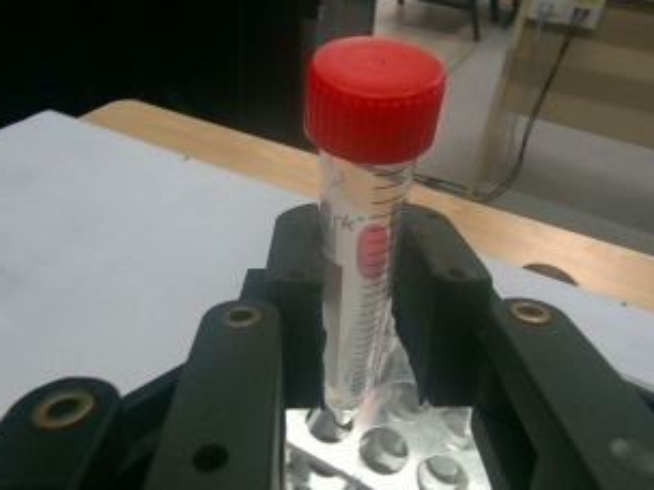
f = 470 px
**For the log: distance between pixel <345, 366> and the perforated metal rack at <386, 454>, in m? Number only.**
0.088

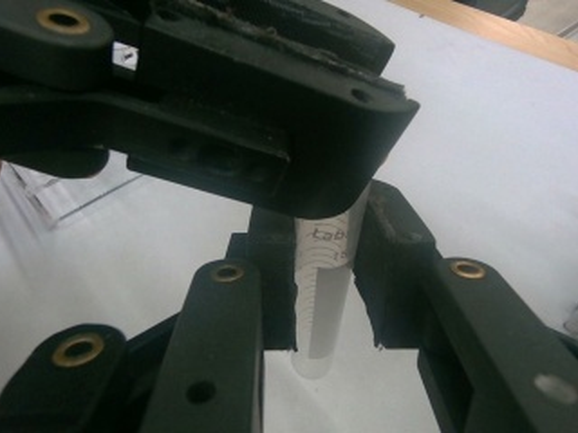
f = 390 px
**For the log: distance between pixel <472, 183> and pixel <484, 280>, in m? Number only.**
0.201

